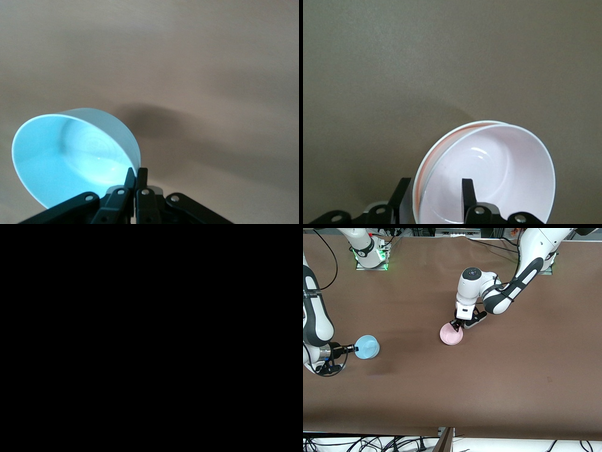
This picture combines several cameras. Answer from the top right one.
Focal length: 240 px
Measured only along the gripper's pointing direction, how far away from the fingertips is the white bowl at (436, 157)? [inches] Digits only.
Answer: 0.5
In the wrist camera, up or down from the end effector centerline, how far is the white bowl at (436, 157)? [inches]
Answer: 0.8 up
